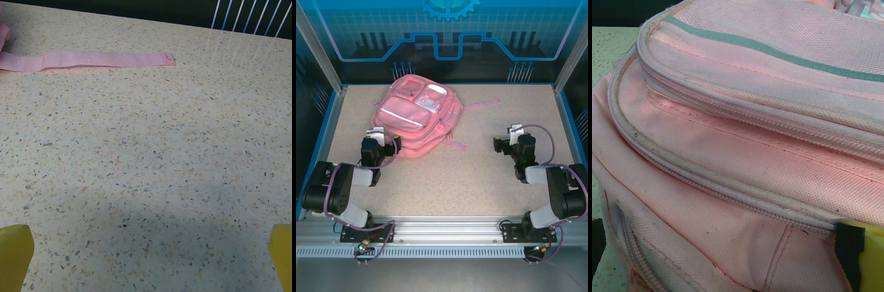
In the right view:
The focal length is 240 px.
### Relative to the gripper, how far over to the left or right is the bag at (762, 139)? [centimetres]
right by 1.9 centimetres

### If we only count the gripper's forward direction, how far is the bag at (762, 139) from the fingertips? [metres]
about 0.027 metres

